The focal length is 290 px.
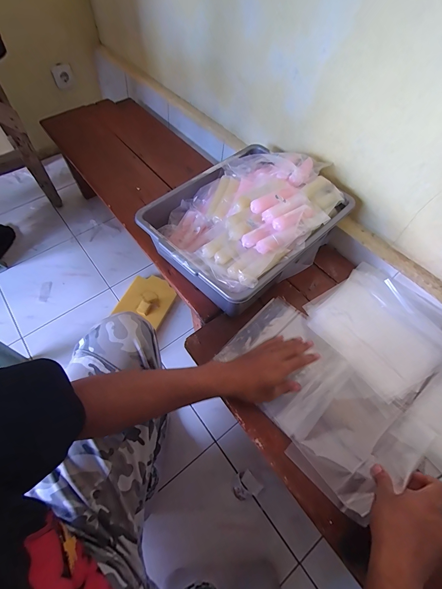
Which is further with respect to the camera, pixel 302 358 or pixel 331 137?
pixel 331 137

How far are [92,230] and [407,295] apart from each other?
1.085 metres

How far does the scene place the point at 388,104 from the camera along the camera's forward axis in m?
0.514

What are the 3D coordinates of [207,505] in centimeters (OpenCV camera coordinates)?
(-3.3, 51.3, 69.4)

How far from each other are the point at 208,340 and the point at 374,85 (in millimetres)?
571

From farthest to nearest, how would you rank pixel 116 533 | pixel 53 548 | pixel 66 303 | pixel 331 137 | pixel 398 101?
pixel 66 303 → pixel 331 137 → pixel 398 101 → pixel 116 533 → pixel 53 548

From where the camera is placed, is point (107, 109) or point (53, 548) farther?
point (107, 109)

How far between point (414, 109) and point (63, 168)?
1.374m

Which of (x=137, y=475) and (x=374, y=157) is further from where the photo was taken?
(x=374, y=157)

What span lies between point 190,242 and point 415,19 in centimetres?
51.4

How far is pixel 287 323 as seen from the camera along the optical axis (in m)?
0.603

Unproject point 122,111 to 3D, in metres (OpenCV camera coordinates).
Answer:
(-0.361, -0.671, 1.045)

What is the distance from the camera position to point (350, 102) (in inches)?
22.34

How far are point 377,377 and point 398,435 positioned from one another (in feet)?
0.326

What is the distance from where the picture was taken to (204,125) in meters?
0.944

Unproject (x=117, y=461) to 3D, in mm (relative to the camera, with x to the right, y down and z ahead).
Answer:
(-164, 263, 450)

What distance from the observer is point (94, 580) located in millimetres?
332

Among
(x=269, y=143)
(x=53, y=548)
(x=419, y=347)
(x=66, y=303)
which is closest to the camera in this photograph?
(x=53, y=548)

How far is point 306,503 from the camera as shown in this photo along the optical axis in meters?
0.449

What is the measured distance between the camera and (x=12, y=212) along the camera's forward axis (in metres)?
1.178

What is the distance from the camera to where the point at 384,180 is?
586 millimetres

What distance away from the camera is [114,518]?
445 mm

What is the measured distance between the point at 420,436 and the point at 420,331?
0.198 m
